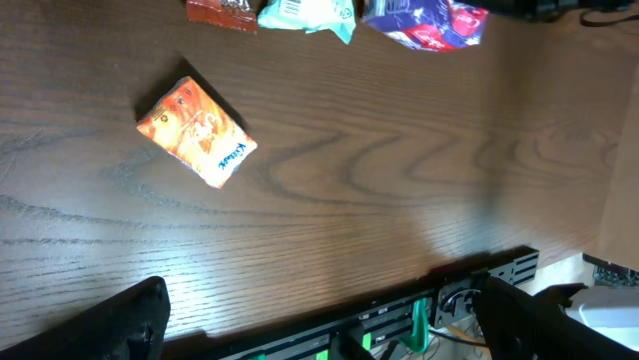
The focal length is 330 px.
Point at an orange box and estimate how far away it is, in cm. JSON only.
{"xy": [187, 124], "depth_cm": 23.3}
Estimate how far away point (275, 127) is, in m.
0.305
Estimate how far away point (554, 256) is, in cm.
71.2
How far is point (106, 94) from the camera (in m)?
0.231
